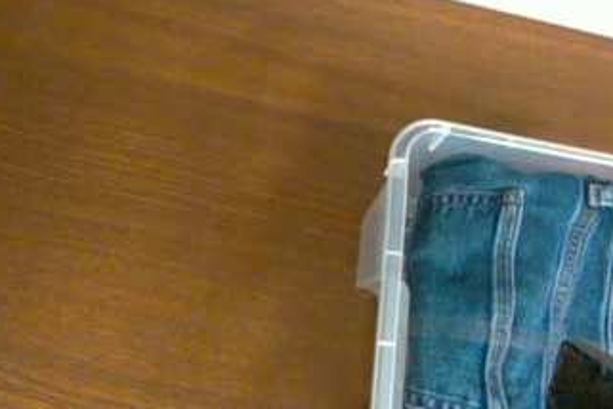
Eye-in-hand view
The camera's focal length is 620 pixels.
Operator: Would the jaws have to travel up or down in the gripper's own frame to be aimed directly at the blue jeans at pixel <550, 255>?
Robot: down
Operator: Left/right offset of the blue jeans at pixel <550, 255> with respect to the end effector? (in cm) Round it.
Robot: 18 centimeters right
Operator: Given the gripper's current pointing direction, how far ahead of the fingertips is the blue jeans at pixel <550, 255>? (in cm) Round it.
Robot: ~25 centimeters
